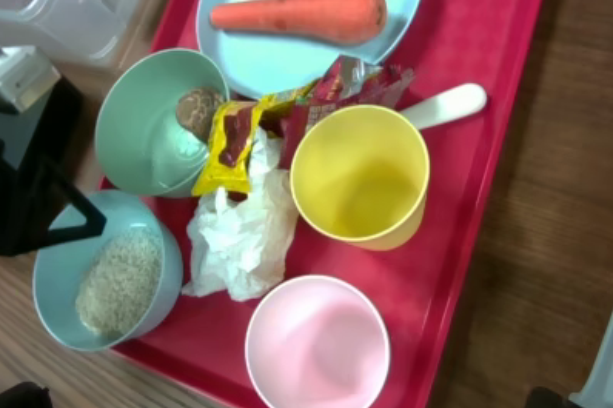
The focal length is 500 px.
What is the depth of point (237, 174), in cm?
31.1
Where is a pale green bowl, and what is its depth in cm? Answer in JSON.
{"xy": [151, 153], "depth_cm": 42.7}
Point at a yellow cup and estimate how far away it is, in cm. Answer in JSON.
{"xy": [359, 168], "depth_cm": 32.3}
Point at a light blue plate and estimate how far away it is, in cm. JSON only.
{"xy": [267, 63], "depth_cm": 40.5}
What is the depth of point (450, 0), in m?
0.365
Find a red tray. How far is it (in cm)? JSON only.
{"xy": [465, 42], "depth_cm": 35.3}
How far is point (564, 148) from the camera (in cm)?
31.6
